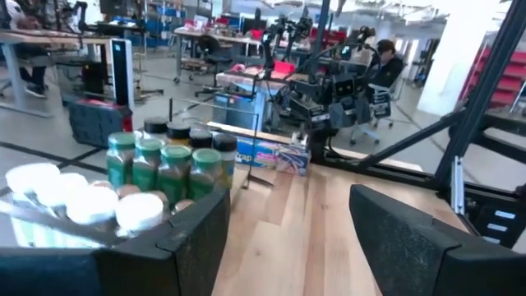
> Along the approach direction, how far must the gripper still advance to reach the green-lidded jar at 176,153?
0.274 m
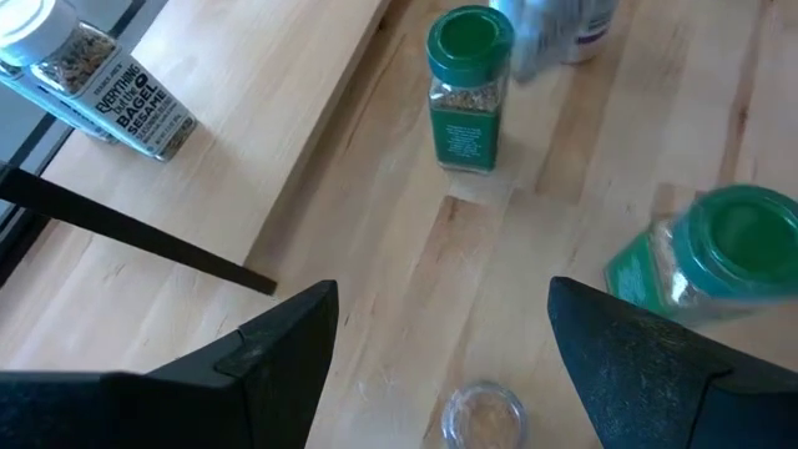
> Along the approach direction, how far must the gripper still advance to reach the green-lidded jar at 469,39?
0.125 m
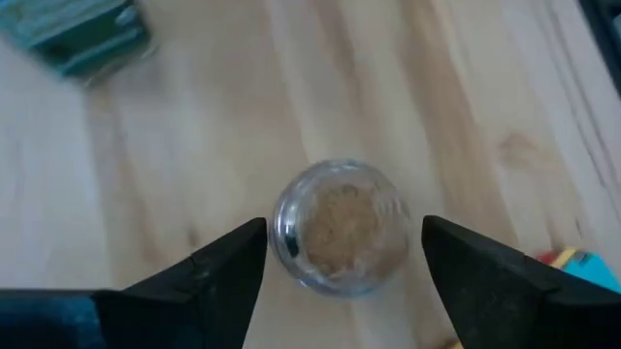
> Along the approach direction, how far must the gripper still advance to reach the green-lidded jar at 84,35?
0.025 m
